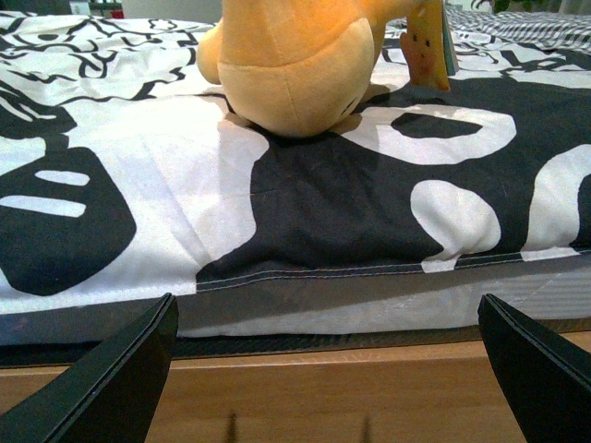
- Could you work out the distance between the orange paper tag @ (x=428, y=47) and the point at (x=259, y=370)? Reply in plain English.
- It's about 27.1 cm.
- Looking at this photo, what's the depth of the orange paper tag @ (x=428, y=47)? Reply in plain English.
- 29.0 cm or so.
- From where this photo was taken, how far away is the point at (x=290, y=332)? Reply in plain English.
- Around 21.9 cm.
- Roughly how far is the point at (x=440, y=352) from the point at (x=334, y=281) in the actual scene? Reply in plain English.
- Roughly 9.0 cm.
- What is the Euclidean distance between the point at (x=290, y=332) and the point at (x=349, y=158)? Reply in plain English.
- The distance is about 10.9 cm.
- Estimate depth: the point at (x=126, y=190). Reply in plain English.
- Somewhere near 19.2 cm.
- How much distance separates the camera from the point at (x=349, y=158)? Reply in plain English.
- The camera is 21.6 cm from the point at (x=349, y=158).
